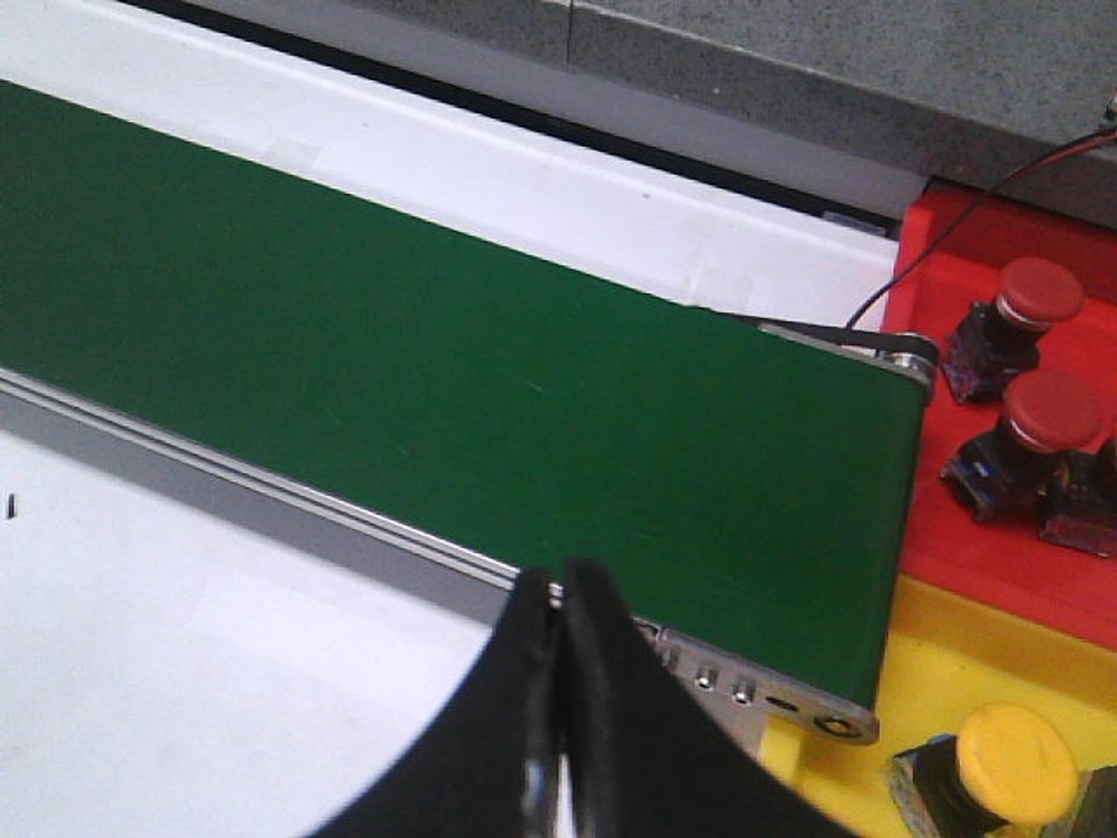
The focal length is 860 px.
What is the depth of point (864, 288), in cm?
49.8
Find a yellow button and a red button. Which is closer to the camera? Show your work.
Yellow button: pixel (1018, 769), depth ≈ 27.8 cm
Red button: pixel (1053, 411), depth ≈ 35.8 cm
Comparison: 27.8 < 35.8
Answer: yellow button
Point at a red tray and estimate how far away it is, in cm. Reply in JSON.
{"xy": [995, 563], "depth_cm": 40.0}
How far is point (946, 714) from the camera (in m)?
0.360
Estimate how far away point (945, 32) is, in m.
0.481
